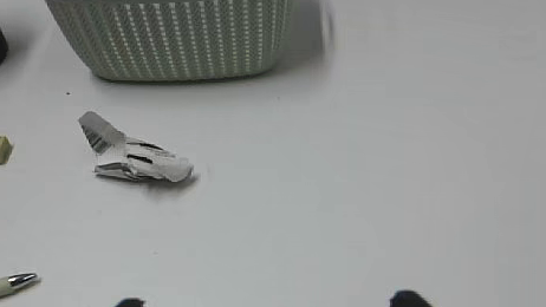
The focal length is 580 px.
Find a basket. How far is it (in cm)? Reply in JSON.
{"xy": [142, 17], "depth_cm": 44.7}
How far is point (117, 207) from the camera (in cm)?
43.1
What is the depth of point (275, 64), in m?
0.521
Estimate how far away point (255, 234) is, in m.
0.411
